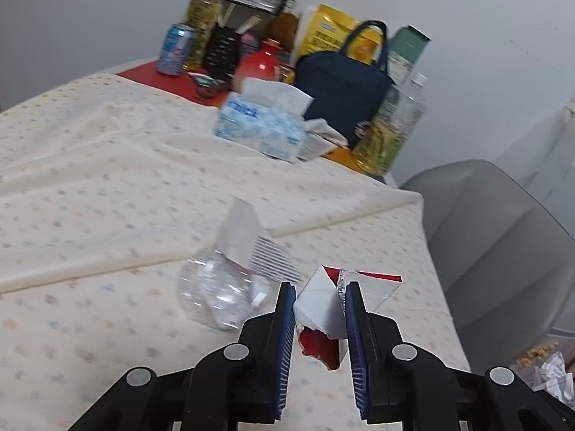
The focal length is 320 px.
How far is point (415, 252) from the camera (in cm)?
48.2
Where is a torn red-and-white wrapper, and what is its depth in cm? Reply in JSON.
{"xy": [318, 306], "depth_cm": 12.7}
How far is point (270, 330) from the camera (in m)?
0.09
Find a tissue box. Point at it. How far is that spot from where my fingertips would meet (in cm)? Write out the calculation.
Where the fingertips would meet: at (316, 295), depth ≈ 13.1 cm
Tissue box: at (272, 132), depth ≈ 46.9 cm
Ahead = object depth - fingertip depth = 46.9 - 13.1 = 33.8 cm
Right of the fingertips ≈ -6.7 cm
Down from the fingertips ≈ -15.3 cm
Straight-line distance = √(ahead² + right² + down²) = √(33.8² + (-6.7)² + (-15.3)²) = 37.7 cm
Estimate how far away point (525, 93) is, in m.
0.96
